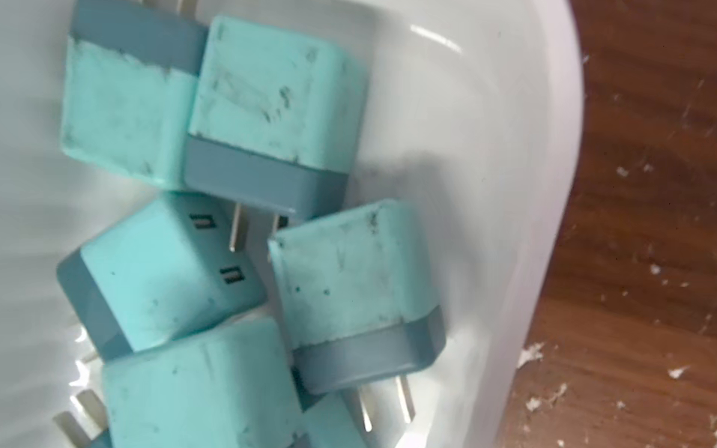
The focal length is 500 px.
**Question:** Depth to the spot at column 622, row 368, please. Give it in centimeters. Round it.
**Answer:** 15

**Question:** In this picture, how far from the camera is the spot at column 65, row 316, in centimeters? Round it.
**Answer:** 19

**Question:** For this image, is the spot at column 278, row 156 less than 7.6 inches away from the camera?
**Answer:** Yes

